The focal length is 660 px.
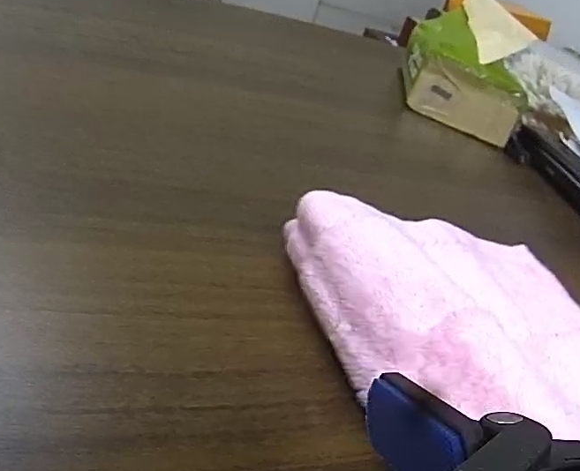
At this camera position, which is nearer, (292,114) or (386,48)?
(292,114)

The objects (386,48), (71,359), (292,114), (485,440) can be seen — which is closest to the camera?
(485,440)

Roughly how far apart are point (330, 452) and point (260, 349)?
4.8 cm

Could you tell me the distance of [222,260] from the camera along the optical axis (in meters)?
0.277

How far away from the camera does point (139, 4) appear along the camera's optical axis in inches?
21.16

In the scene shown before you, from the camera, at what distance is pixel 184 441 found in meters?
0.194

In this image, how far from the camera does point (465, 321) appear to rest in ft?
0.741

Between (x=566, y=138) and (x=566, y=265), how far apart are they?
20.1cm

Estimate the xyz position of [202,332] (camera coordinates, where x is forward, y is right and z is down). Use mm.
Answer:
(237, -31, 35)

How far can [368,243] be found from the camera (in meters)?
0.258

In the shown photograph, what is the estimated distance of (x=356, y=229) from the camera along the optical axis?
262 mm

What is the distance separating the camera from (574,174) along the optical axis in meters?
0.516

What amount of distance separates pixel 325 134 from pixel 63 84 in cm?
17.4

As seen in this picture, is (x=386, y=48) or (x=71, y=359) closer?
(x=71, y=359)

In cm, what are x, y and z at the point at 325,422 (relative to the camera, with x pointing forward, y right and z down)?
(22.4, 1.4, 6.5)

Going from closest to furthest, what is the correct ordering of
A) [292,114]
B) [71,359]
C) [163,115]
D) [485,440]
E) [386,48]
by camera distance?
[485,440], [71,359], [163,115], [292,114], [386,48]

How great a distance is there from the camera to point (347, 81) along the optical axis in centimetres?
55.0

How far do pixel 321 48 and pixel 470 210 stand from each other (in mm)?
262

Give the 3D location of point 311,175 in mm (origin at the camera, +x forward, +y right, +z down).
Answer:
(377, 12, -34)

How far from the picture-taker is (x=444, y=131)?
21.18 inches

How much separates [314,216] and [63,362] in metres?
0.120

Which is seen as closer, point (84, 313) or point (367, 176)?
point (84, 313)

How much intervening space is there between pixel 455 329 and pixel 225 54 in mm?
339
